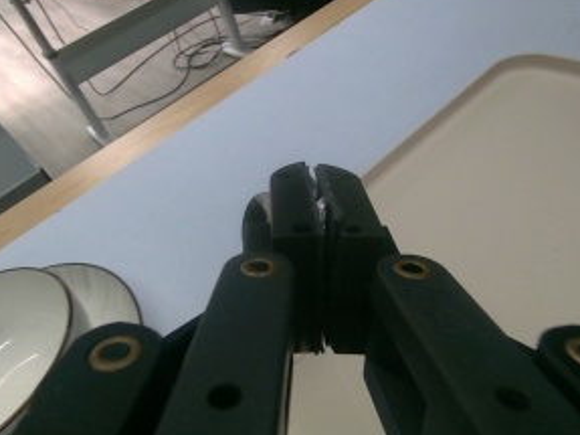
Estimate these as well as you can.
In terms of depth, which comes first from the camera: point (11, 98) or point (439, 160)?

Point (439, 160).

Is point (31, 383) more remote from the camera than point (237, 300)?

Yes.

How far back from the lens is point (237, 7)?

82.7 inches.

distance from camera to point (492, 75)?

15.3 inches.

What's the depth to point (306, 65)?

19.7 inches.

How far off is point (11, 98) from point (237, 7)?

56.7 inches.

